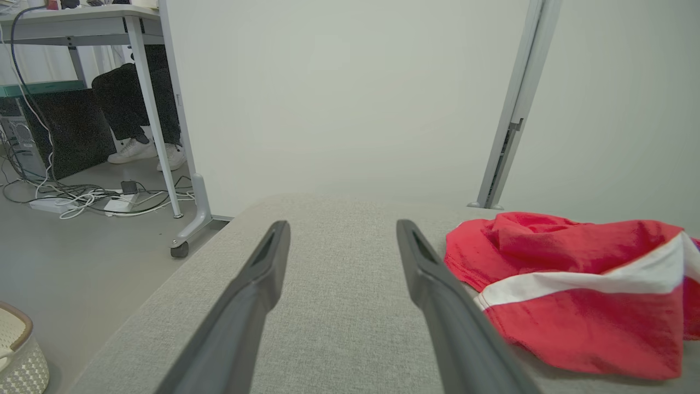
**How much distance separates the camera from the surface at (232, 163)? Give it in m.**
Maybe 0.925 metres.

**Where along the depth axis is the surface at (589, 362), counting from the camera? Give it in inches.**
Close to 8.0 inches.

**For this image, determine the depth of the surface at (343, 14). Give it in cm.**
68.1 centimetres from the camera.

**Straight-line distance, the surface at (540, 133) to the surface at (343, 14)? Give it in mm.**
My estimate is 625 millimetres.

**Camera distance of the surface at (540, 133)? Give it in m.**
It's about 0.730 metres away.

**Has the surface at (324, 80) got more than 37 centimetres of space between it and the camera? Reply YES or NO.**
YES

